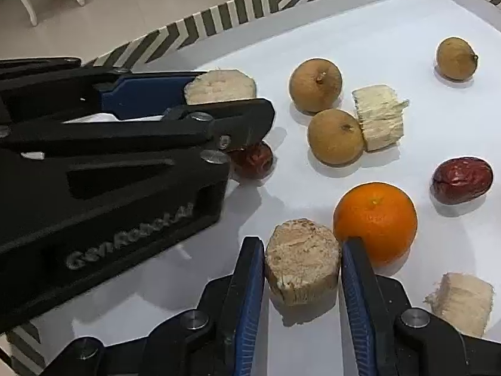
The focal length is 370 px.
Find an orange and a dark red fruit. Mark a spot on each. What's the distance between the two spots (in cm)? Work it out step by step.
Orange: at (377, 213), depth ≈ 12.5 cm
Dark red fruit: at (460, 181), depth ≈ 13.9 cm
Gap across the image ≈ 4.0 cm
Depth gap = 13.9 - 12.5 = 1.4 cm
Total distance = √(gap across the image² + depth gap²) = √(4.0² + 1.4²) = 4.2 cm
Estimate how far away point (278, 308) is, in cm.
13.2
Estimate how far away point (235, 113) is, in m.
0.13
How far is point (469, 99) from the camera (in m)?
0.19
